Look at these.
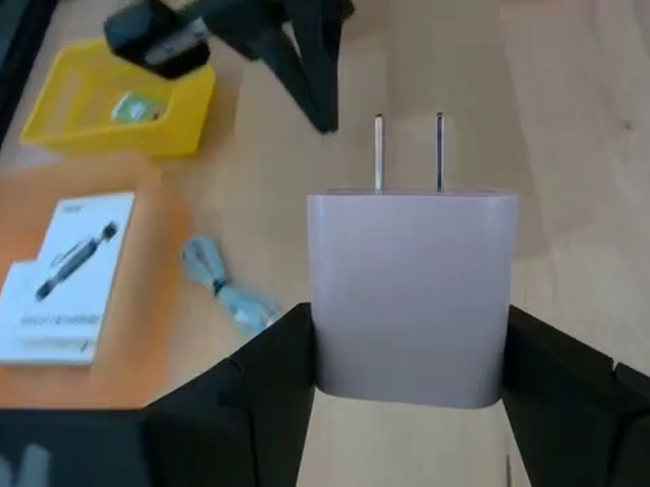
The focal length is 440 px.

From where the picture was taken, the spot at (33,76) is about 53.4 cm away.
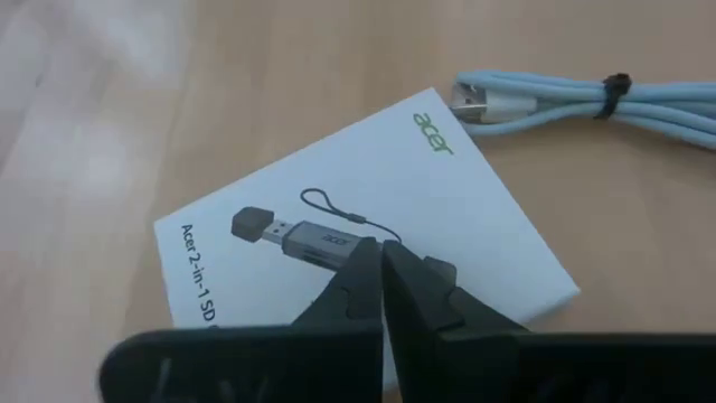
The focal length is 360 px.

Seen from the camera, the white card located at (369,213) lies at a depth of 12.1 cm.
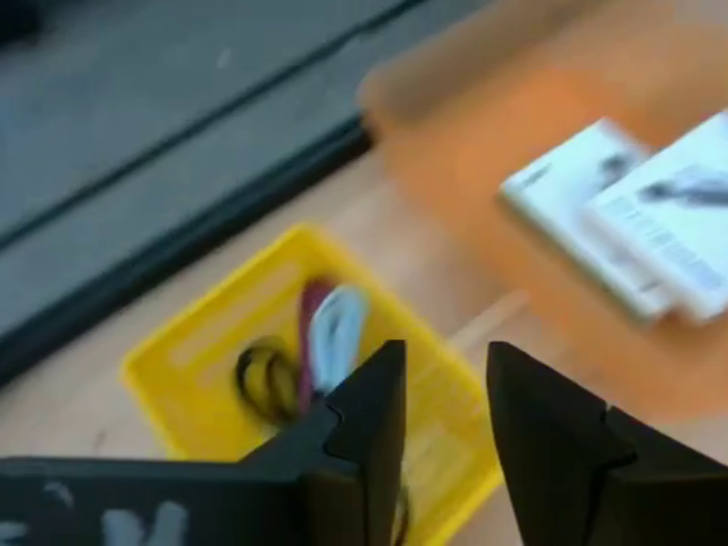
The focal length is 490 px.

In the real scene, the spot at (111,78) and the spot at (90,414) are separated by 139.6 cm, point to point.
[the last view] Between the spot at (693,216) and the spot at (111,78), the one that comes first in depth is the spot at (693,216).
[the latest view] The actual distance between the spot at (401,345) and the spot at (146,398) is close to 16.1 cm.
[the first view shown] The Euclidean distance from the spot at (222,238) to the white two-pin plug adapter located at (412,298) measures 27.6 cm.
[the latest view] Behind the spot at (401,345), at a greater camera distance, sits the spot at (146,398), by 11.8 cm.
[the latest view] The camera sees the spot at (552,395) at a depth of 7.5 cm.
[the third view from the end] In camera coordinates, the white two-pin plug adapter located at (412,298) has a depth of 8.7 cm.
